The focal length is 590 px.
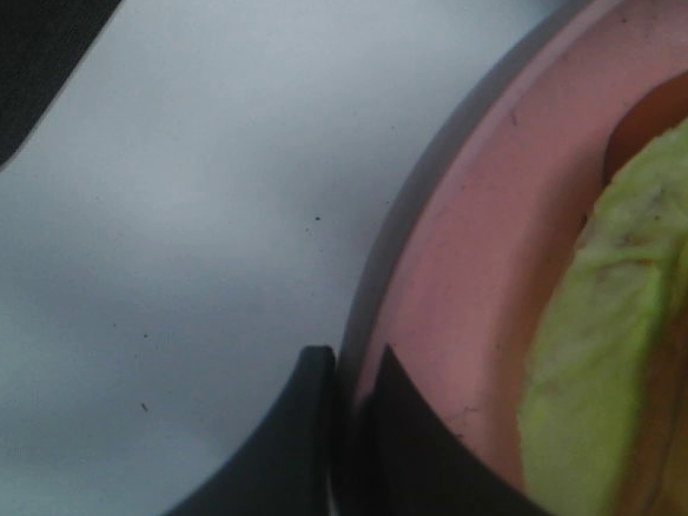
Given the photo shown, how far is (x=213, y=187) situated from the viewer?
217 millimetres

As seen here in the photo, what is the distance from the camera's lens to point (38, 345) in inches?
8.42

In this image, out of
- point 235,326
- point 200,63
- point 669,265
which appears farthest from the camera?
point 235,326

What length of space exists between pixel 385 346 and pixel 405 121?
5.91 inches

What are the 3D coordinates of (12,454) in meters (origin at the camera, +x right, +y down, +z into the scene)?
(-0.123, 0.073, 0.223)

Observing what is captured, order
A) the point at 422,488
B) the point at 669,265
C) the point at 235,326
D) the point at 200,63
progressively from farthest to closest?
the point at 235,326
the point at 200,63
the point at 669,265
the point at 422,488

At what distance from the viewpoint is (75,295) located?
0.213m

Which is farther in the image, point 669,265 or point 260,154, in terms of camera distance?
point 260,154

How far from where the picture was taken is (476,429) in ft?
0.404

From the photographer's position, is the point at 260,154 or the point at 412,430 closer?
the point at 412,430

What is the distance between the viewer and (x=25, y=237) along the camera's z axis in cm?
20.1

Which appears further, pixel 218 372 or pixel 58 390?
pixel 218 372

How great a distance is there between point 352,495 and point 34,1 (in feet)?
0.568

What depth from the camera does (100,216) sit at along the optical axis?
207 millimetres

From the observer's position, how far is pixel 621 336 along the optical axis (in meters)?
0.113

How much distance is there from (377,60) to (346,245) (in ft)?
0.244

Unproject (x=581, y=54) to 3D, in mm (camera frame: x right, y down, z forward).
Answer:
(42, -36, 103)

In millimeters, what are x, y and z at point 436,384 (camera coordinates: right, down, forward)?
(18, 25, 118)

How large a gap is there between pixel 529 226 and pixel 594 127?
0.022m

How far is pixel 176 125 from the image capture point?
20.6cm

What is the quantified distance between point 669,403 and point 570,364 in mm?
18

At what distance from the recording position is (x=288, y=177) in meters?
0.226

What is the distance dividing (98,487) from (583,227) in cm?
21.3
